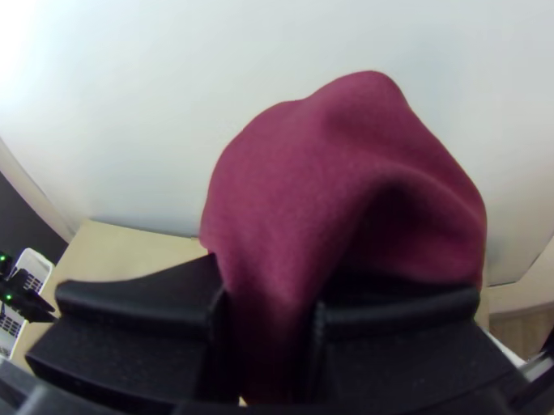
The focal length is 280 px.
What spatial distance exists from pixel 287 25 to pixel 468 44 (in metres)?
0.233

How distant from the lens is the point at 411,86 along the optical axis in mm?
309

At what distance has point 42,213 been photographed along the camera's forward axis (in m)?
1.261

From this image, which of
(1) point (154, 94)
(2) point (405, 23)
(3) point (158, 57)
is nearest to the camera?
(2) point (405, 23)

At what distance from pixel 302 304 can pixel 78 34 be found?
557 mm

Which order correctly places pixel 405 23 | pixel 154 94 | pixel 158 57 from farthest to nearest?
pixel 154 94 → pixel 158 57 → pixel 405 23

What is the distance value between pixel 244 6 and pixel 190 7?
7.6 centimetres

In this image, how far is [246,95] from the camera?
1.244ft

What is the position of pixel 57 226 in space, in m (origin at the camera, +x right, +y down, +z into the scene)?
(-1.305, 0.162, 1.289)

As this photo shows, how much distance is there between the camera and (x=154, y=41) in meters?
0.330

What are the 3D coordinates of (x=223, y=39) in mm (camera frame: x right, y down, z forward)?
(-71, -221, 314)

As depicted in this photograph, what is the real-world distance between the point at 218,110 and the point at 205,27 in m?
0.137

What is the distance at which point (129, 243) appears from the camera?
0.724 meters

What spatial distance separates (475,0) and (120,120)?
62.5cm

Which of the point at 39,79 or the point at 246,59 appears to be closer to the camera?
the point at 246,59

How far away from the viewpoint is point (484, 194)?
0.416 m

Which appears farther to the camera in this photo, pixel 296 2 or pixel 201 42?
pixel 201 42

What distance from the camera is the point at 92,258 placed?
2.402 ft

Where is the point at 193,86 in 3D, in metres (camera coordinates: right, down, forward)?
(-0.127, -0.183, 0.383)

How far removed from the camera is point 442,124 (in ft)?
1.113

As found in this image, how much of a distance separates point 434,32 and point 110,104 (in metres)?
0.559

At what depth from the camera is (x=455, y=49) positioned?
9.83 inches
